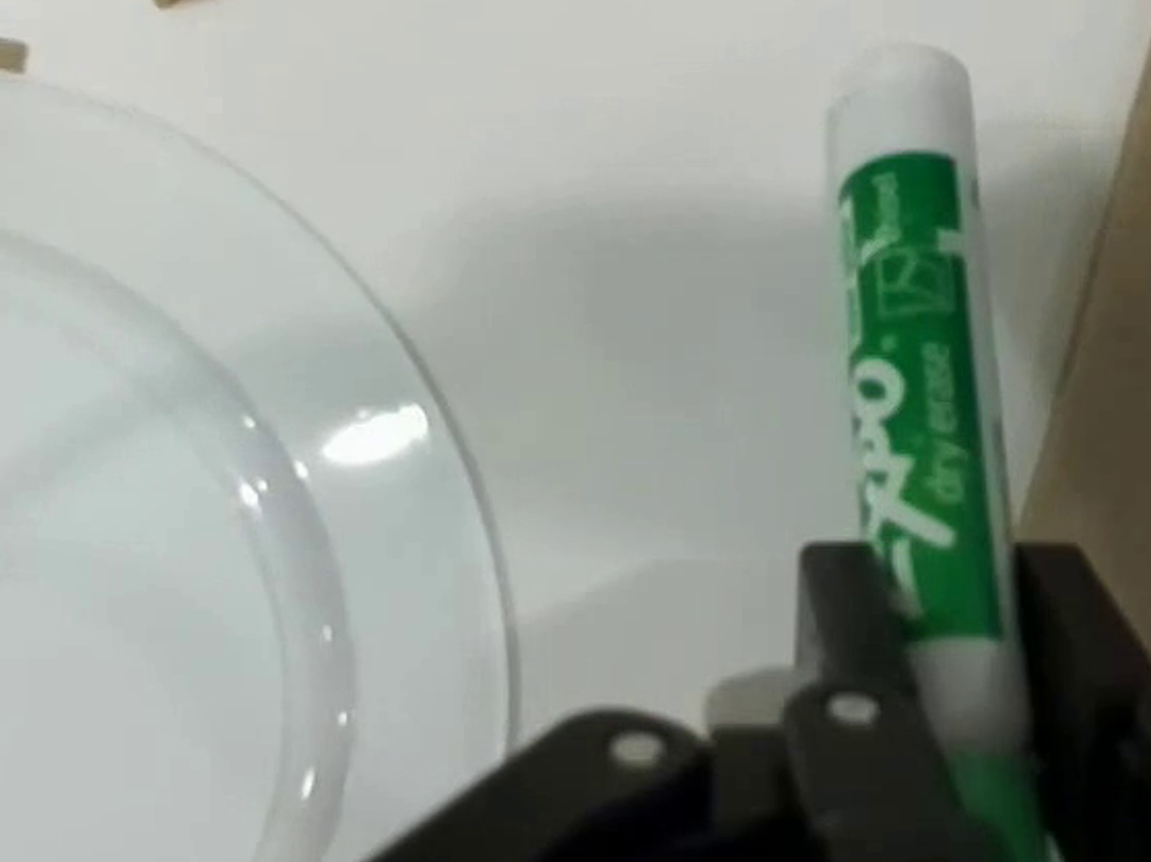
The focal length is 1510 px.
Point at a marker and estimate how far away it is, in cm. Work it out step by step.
Location: (923, 366)
Edge pixels: (860, 520), (1008, 504)
Span in pixels = sqrt((1008 - 860)^2 + (520 - 504)^2) = 149 px
True span ≈ 1.6 cm
Depth = focal length * true span / span in pixels = 1510 * 1.6 / 149 = 16.2 cm
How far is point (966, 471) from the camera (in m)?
0.16
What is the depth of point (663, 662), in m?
0.23
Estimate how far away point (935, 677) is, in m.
0.16
